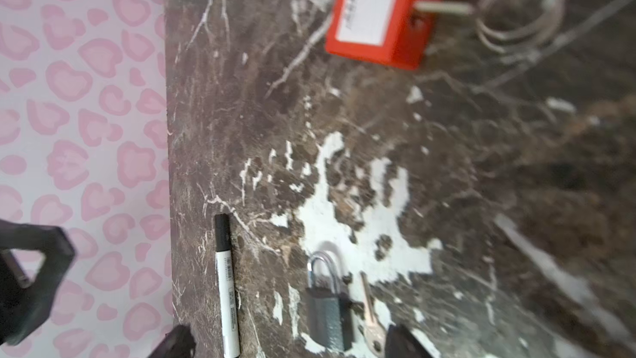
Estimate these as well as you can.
Comparing the red plastic padlock seen at column 376, row 32 with the silver key seen at column 373, row 329, the object closer to the gripper's fingertips is the silver key.
Along the image's vertical axis, the small grey padlock seen at column 327, row 302 is displaced from the red plastic padlock seen at column 376, row 32 in this direction: down.
As viewed by the camera, the small grey padlock seen at column 327, row 302 sits, relative to the gripper fingers, on the right.
